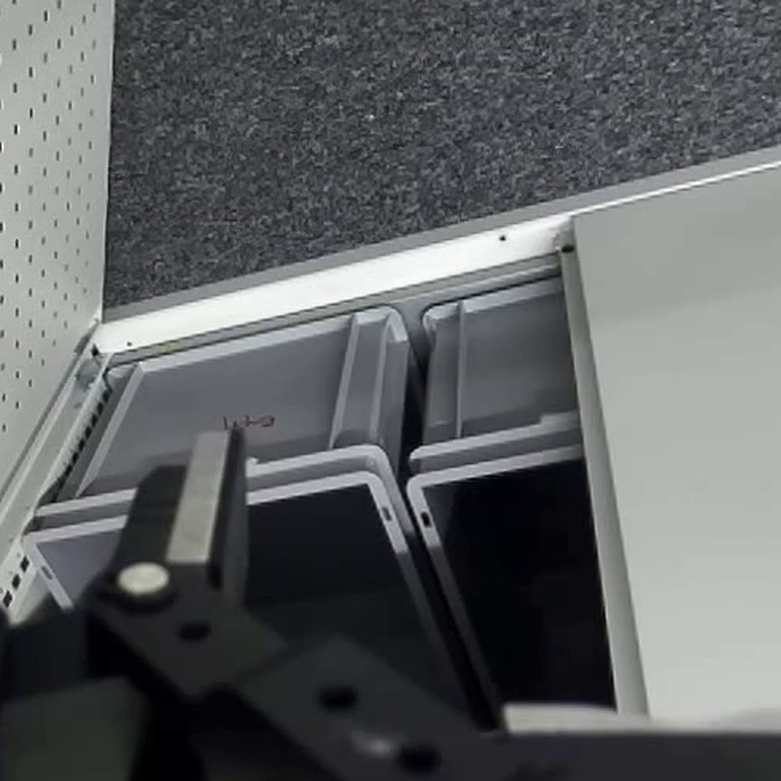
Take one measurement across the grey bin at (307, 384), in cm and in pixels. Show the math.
Physical span ≈ 36.9 cm
Edges: (107, 416), (409, 383)
Apparent span = √((409 - 107)² + (416 - 383)²) = 304 px
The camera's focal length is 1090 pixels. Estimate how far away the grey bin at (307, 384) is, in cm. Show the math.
Distance = focal length × physical span / apparent span = 1090 × 36.9 / 304 = 132.3 cm
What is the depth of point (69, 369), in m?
1.325
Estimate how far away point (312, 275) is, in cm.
133.8
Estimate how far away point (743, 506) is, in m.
0.786
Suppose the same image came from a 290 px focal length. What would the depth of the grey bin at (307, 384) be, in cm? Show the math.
Distance = focal length × physical span / apparent span = 290 × 36.9 / 304 = 35.2 cm
